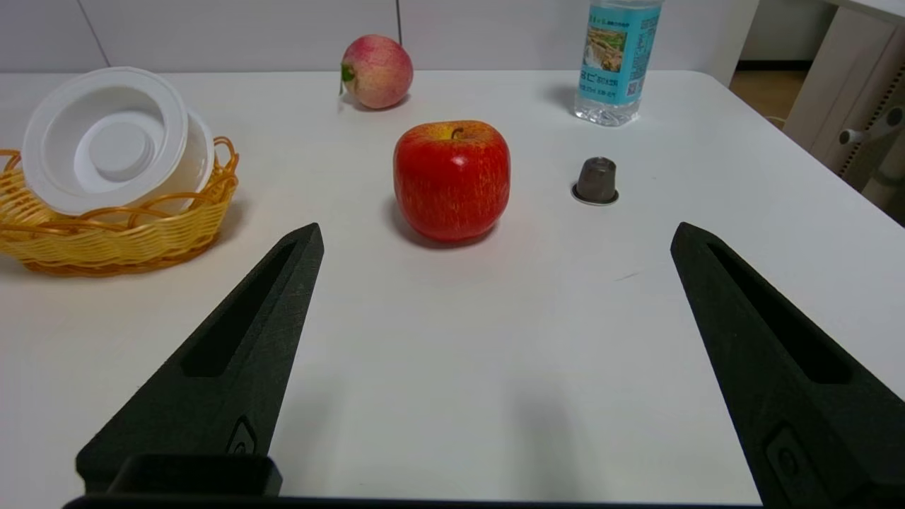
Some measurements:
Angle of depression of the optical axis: 39°
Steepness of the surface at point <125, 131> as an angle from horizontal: 34°
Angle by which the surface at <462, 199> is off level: 84°
